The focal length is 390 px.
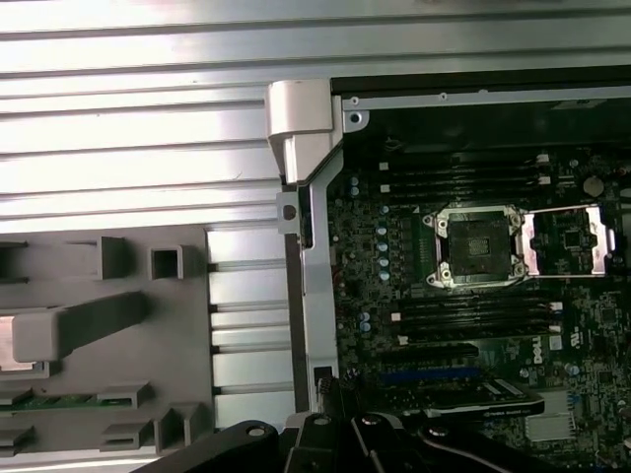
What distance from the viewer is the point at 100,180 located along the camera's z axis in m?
0.38

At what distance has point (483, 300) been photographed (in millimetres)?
363

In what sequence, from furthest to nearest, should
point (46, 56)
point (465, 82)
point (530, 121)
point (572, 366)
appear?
point (46, 56)
point (572, 366)
point (530, 121)
point (465, 82)

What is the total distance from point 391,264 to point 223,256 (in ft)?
0.53

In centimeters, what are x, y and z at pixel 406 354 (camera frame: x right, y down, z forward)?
(8.5, 10.4, 36.0)

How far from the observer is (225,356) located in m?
0.38

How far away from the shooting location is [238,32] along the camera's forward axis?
385 millimetres

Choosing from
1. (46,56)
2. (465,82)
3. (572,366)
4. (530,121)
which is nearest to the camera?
(465,82)

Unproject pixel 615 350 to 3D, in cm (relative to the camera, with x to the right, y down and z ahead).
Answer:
(28.6, 10.3, 36.6)

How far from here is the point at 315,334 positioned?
211mm

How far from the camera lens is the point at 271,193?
38.3 cm

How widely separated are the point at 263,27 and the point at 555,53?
29.2cm

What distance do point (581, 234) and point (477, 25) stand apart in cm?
22.9

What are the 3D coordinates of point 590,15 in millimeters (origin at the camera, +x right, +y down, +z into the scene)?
(274, -225, 385)

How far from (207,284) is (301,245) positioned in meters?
0.18

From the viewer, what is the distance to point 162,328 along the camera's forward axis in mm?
372

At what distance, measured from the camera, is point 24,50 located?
38.3 centimetres

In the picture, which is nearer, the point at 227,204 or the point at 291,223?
the point at 291,223

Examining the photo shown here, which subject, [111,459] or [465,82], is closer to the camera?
[465,82]

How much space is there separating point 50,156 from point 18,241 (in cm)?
8.8

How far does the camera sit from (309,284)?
0.22 meters

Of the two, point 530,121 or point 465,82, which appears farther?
point 530,121

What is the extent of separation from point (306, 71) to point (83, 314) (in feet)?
0.96
